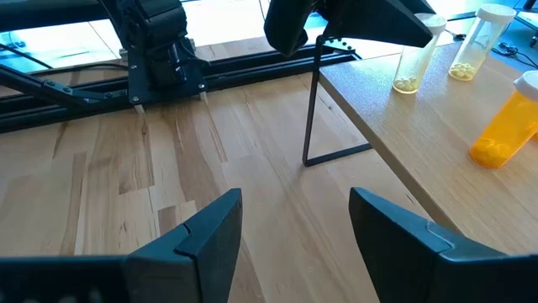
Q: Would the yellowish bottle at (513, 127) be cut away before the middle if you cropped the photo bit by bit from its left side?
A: no
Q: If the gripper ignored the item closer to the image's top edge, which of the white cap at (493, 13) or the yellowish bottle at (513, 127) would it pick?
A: the yellowish bottle
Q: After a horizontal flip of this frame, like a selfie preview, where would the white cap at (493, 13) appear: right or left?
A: left
